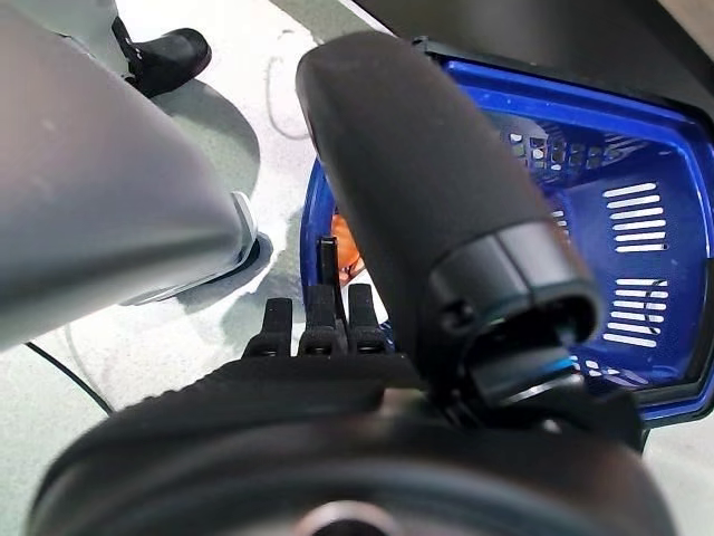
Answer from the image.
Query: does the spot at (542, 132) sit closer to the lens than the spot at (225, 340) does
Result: Yes.
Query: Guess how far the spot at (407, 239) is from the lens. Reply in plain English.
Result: 6.1 centimetres or so.
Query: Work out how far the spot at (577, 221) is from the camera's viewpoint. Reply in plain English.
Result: Its depth is about 49.3 centimetres.
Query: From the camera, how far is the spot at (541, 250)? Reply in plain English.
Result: It's about 5.4 centimetres away.
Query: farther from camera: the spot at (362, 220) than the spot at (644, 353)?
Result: No.
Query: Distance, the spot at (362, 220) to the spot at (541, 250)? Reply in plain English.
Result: Around 3.4 centimetres.
